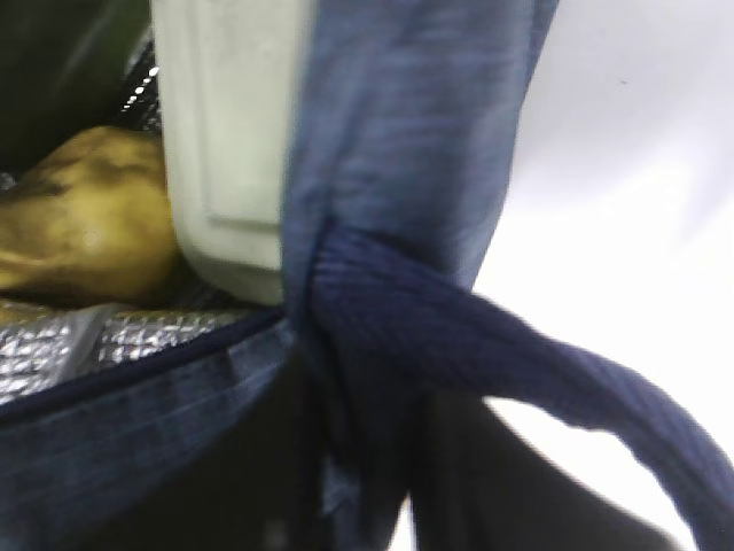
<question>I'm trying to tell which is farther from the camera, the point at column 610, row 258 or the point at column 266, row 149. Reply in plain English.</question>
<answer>That would be the point at column 610, row 258.</answer>
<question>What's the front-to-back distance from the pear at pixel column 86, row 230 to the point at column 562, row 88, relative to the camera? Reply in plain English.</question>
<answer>The gap is 3.2 cm.</answer>
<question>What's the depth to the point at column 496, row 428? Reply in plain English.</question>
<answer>The depth is 8.3 cm.</answer>
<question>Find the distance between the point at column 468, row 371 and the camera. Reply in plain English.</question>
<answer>Its depth is about 11.9 cm.</answer>
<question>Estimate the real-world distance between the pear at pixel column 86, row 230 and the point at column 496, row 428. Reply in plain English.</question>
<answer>Best guess: 13.8 cm.</answer>
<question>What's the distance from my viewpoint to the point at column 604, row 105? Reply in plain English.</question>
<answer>Around 19.9 cm.</answer>
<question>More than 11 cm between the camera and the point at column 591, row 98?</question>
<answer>Yes.</answer>
